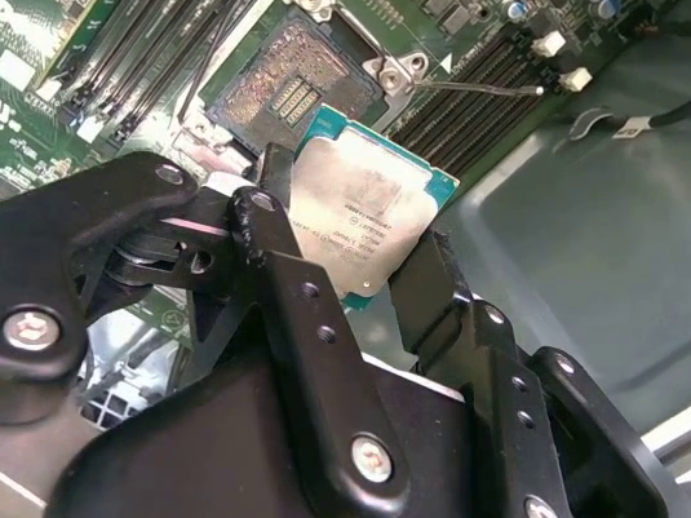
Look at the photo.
- dist the surface at 614,34 to the cpu seen at 364,222: 16 cm
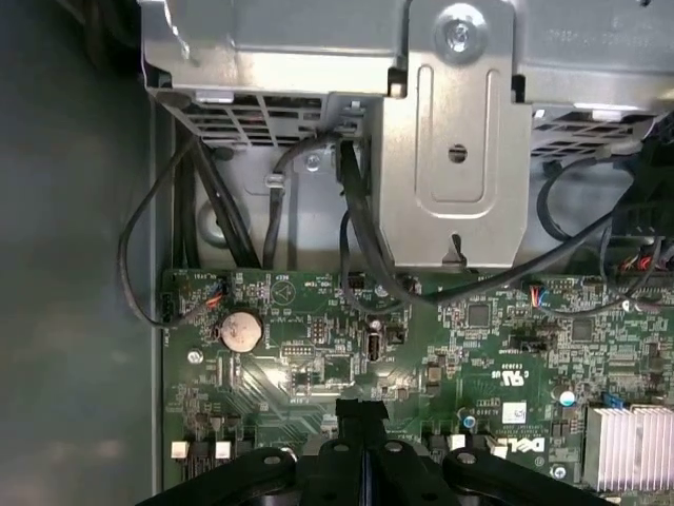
- dist the metal drive cage seen at 453,137 to the surface at 618,277: 15 cm
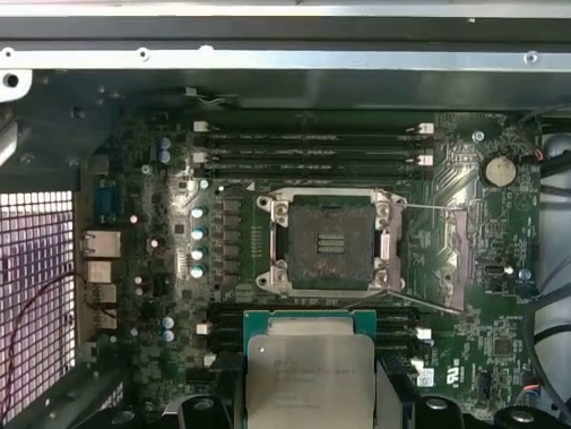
- dist the socket seen at 330,241 to the cpu seen at 309,386: 17 cm
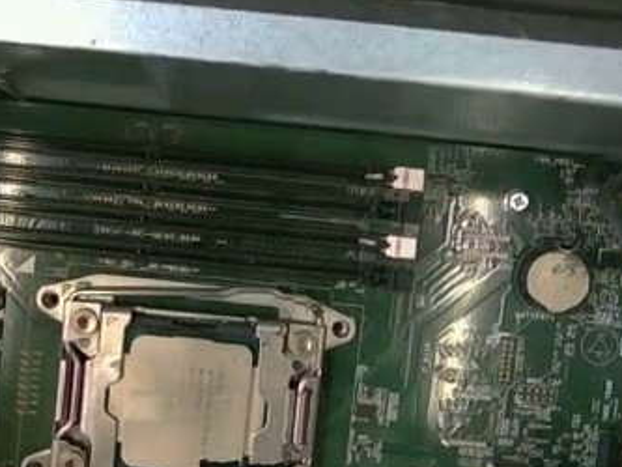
- dist the motherboard seen at 480,372 to the cpu seen at 183,406: 10 cm
